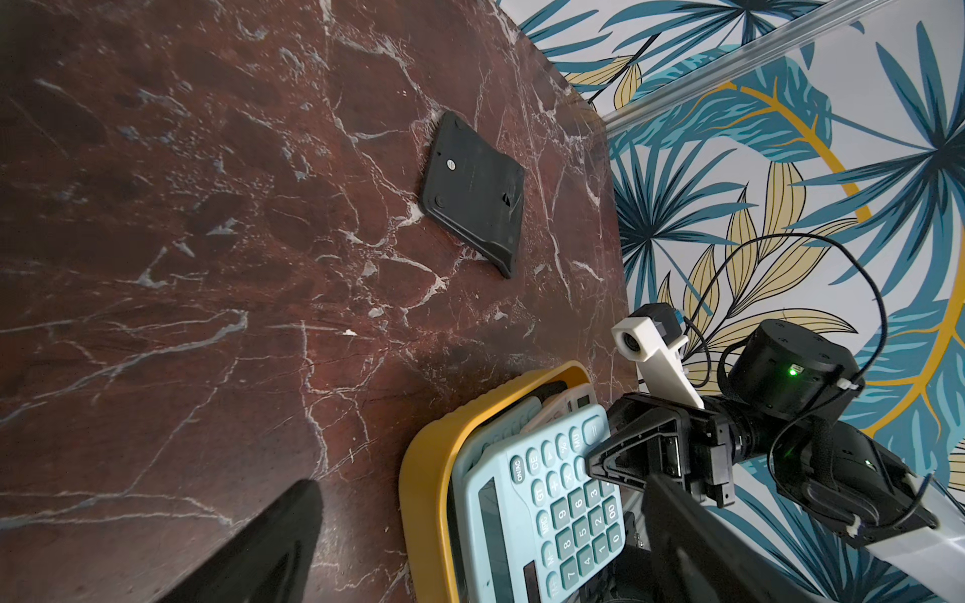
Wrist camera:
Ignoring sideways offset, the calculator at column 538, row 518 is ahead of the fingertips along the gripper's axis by 8.2 cm.
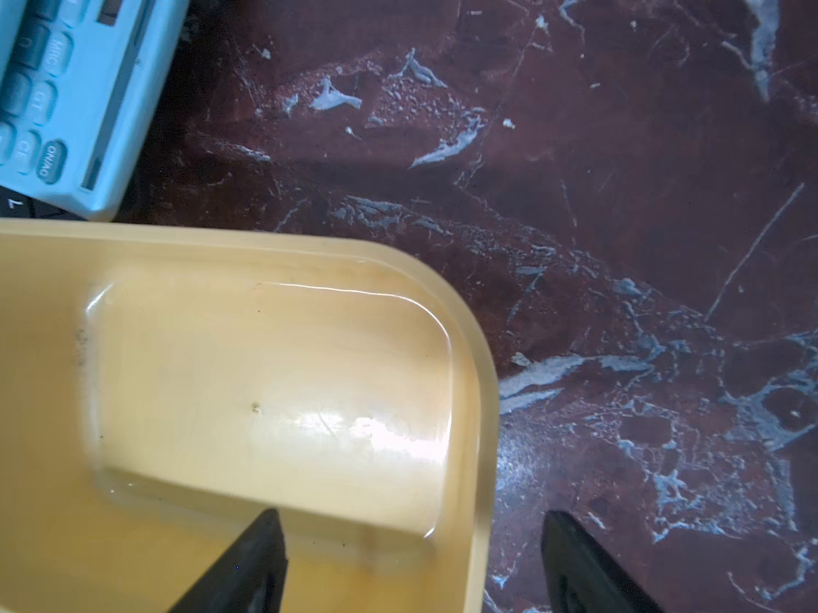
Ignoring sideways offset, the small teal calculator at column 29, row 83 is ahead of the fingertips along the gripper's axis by 13.2 cm.
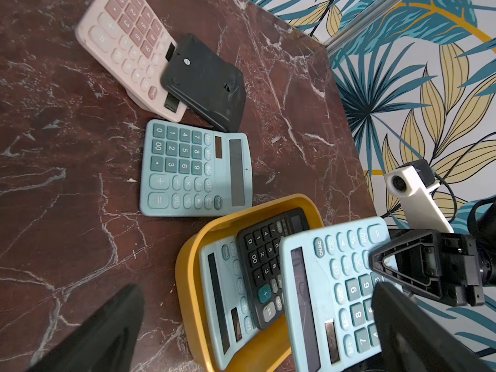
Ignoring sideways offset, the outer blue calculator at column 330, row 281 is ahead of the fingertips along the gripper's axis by 9.5 cm.
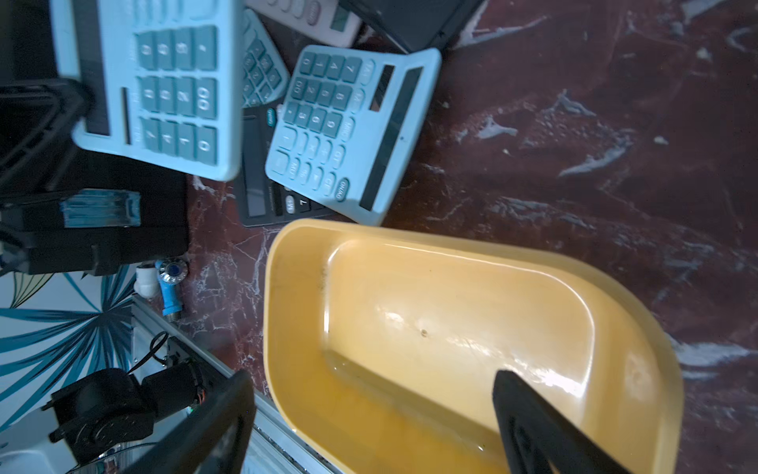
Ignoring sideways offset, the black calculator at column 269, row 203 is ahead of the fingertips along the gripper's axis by 20.0 cm.
